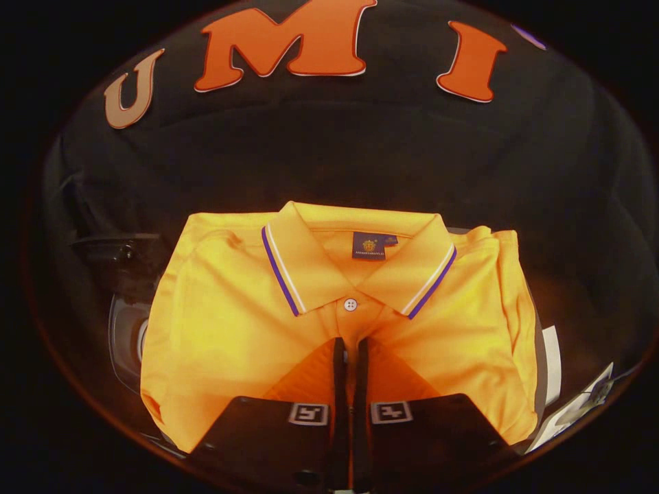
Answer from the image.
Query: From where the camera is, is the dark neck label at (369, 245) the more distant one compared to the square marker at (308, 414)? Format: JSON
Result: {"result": true}
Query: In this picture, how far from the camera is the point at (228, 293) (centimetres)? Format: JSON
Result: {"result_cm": 17.6}
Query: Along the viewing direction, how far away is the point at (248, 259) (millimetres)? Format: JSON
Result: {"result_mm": 200}
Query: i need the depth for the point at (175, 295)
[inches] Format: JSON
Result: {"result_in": 6.9}
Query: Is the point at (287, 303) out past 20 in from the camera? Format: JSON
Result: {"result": false}
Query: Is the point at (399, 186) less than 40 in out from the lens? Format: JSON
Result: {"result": true}
